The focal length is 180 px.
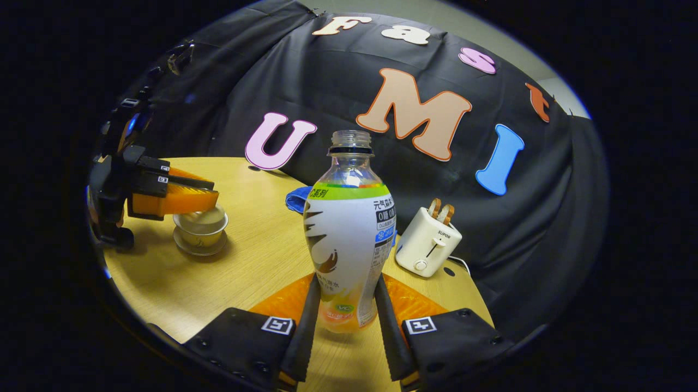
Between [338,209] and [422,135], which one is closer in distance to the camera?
[338,209]

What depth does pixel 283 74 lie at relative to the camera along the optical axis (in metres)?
0.620

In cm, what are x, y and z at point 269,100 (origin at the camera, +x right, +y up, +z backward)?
(-40.0, 57.3, -67.6)

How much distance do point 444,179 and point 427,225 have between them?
0.286 meters

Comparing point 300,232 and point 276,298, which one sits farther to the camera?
point 300,232

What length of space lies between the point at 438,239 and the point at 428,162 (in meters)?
0.339

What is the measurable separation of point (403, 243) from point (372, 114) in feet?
1.697

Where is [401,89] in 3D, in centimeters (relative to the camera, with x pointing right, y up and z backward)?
(19.5, 46.5, -50.0)

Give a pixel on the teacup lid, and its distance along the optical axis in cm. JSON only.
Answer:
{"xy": [204, 218], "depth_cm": 18.9}

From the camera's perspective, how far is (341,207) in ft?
0.303

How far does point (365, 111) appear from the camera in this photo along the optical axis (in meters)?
0.588

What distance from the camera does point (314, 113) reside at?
657 millimetres

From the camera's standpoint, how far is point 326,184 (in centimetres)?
10.0

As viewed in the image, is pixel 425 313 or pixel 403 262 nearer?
pixel 425 313

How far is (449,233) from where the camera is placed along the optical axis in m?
0.395

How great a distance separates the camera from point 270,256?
0.288m

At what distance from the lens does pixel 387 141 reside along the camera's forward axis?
0.600m

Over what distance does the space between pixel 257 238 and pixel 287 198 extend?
0.227 meters

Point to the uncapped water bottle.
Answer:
(349, 239)
